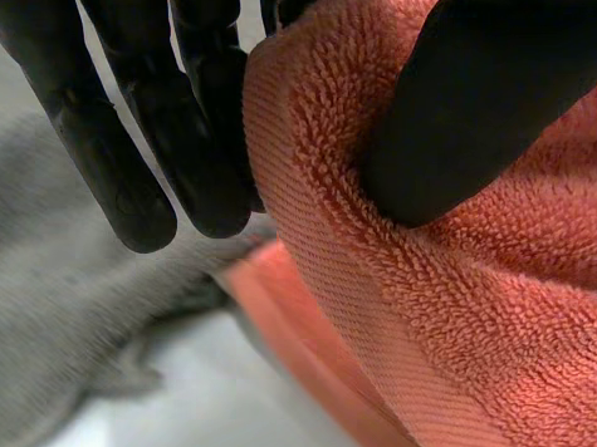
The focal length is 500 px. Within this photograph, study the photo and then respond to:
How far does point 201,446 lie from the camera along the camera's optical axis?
20.0 centimetres

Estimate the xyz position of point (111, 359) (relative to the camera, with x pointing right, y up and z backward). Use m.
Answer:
(-0.101, -0.073, -0.258)

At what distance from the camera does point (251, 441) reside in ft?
0.64

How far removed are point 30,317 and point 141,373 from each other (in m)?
0.08

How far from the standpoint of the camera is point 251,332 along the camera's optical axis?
254 millimetres

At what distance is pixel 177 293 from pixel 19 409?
9.9cm

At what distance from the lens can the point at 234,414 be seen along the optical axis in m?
0.21

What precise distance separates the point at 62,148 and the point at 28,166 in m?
0.02

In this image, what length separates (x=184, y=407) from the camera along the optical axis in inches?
8.67

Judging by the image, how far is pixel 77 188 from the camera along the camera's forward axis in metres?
0.29

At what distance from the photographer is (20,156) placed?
27.7cm

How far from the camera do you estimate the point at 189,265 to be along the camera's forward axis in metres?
0.27

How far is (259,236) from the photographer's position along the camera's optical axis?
0.29m

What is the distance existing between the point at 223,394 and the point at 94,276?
0.365 ft

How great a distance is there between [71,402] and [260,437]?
0.356 ft

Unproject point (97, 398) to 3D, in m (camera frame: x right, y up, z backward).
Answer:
(-0.099, -0.087, -0.235)

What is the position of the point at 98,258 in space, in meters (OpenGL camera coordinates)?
(-0.117, -0.020, -0.282)

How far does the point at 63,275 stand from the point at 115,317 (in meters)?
0.04
